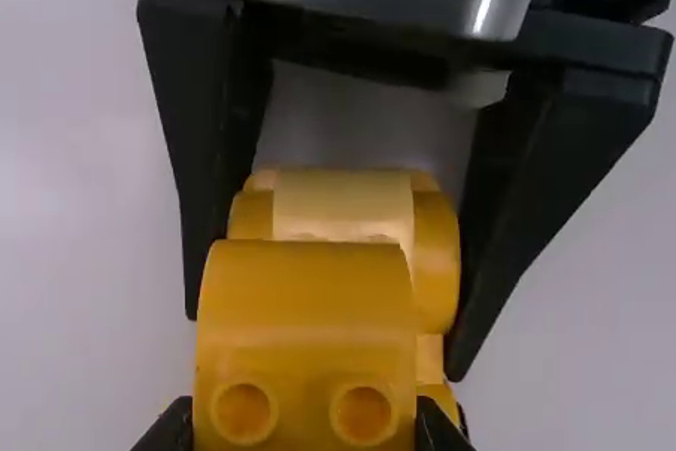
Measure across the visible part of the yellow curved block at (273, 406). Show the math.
Physical size ≈ 3.1 cm
Endpoints: (194, 405), (413, 410)
Apparent size = sqrt((413 - 194)^2 + (410 - 405)^2) = 219 px
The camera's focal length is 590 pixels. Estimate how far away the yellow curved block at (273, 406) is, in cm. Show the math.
Depth = focal length * physical size / apparent size = 590 * 3.1 / 219 = 8.4 cm
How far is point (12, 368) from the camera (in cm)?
17.4
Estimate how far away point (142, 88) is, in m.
0.19
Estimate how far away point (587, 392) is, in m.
0.16
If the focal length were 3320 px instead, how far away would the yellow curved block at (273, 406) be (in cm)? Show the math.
Depth = focal length * physical size / apparent size = 3320 * 3.1 / 219 = 47.0 cm
